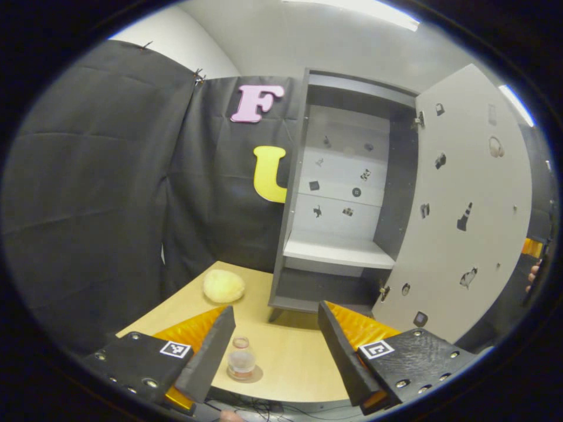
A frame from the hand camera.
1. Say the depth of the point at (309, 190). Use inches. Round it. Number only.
32
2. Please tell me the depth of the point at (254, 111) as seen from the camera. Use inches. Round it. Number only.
38
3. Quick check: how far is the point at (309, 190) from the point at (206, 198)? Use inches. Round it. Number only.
23
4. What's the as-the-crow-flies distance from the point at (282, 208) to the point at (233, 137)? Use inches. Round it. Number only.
22
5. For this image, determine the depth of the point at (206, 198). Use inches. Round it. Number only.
40
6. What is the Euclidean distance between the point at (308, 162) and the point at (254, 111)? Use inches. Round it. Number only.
22
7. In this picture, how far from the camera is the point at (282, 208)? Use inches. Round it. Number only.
39
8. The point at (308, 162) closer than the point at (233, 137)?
yes
